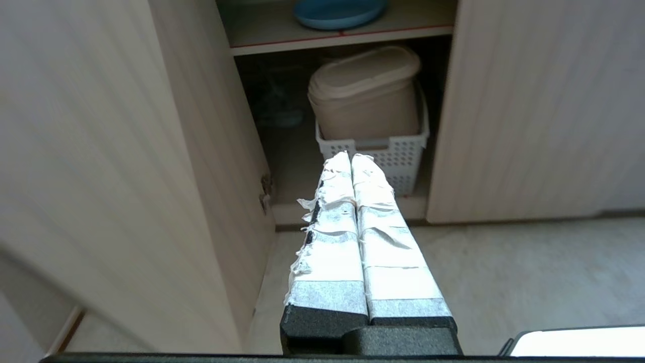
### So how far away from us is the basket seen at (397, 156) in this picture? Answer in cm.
76.7 centimeters

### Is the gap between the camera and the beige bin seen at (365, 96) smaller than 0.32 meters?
nope

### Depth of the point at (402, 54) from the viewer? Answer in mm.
707 millimeters

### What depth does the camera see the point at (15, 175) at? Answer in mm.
264 millimeters

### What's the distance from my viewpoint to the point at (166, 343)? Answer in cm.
44.6 centimeters

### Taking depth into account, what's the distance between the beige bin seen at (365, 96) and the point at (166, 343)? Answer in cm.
56.3 centimeters

